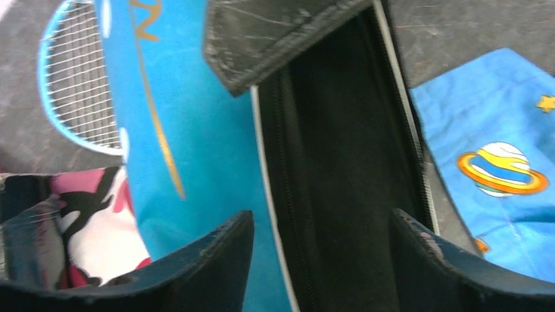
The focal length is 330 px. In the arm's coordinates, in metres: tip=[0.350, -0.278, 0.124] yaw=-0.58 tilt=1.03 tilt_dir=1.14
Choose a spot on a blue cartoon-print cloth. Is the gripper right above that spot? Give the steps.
Blue cartoon-print cloth: pixel (531, 132)
Going straight down, the gripper lands at: (353, 217)
Offset right in the picture ≈ 0.126 m
Offset up in the picture ≈ 0.056 m
Picture right, in the arm's axes = (cos(yaw), sin(yaw)) = (cos(-0.58), sin(-0.58)) = (0.836, -0.548)
Picture up, in the arm's axes = (-sin(yaw), cos(yaw)) = (0.548, 0.836)
Move = offset right × picture right + offset up × picture up = 0.126 × (0.836, -0.548) + 0.056 × (0.548, 0.836) = (0.136, -0.022) m
Target = tip + move = (0.350, -0.278) + (0.136, -0.022) = (0.486, -0.300) m
Distance to move = √(0.136² + (-0.022)²) = 0.138 m
Lined up (within 0.02 m)? 0.138 ≥ 0.02, so no
